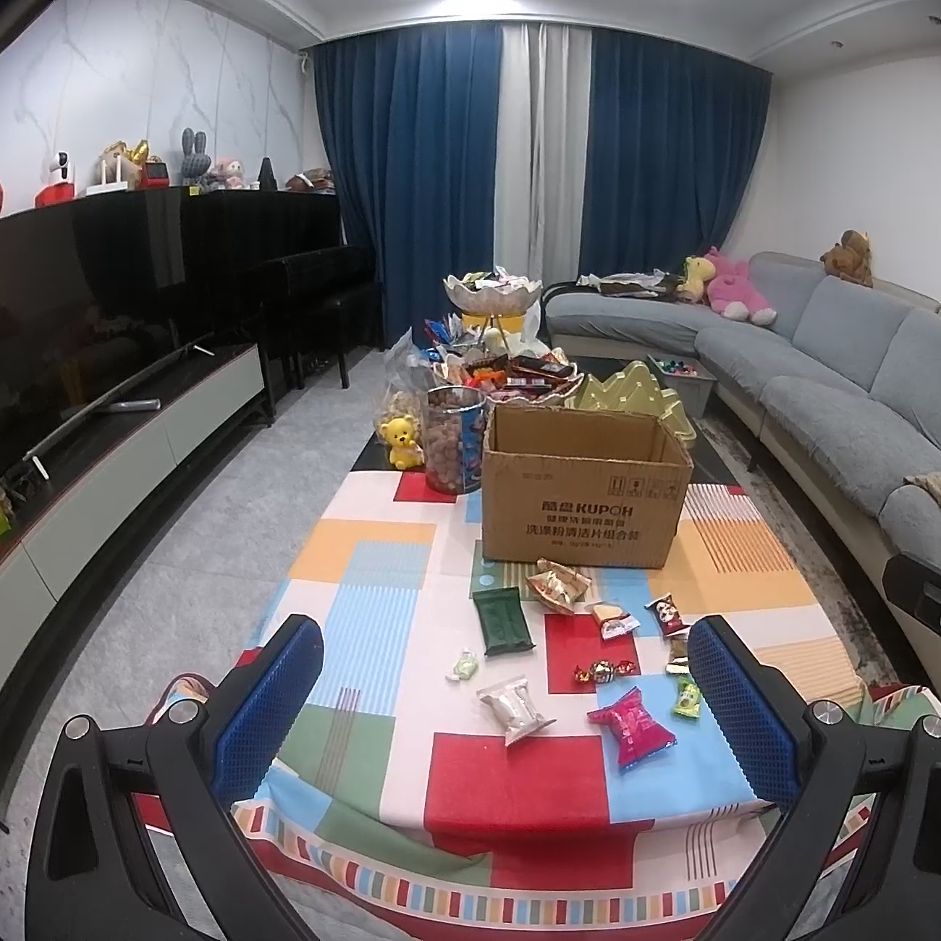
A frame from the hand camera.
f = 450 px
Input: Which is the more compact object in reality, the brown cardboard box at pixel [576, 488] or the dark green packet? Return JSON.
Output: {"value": "dark green packet"}
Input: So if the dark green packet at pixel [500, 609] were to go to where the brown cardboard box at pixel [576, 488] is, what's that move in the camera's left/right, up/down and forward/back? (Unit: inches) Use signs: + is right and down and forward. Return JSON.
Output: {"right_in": 3.3, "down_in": -5.2, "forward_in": 0.0}
